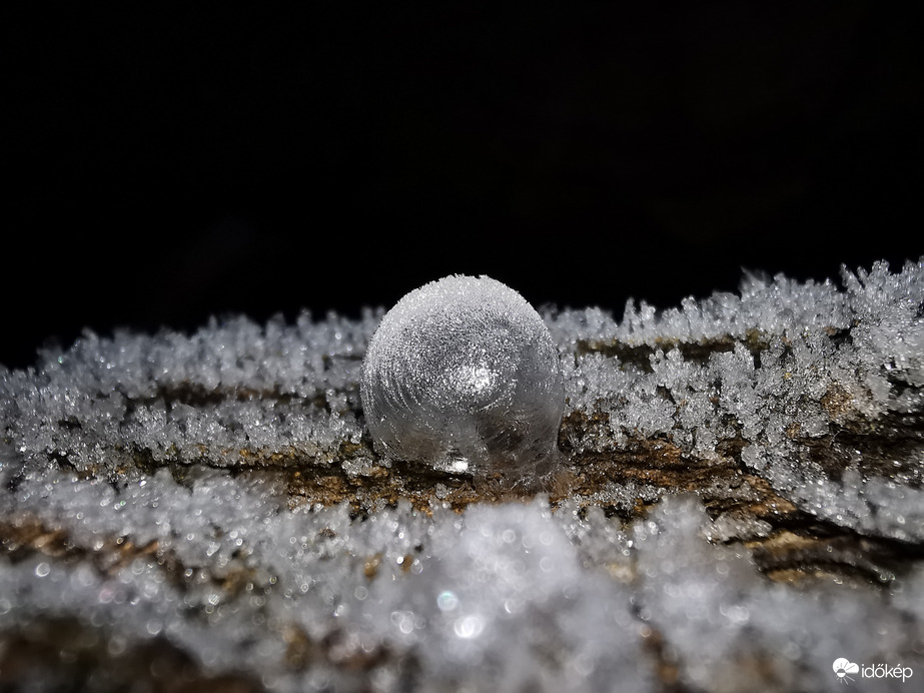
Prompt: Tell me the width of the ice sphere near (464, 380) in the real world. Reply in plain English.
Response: About 0.020 meters, judging by the image.

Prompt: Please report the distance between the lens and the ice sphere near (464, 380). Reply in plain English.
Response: The ice sphere near (464, 380) sits about 0.073 meters away.

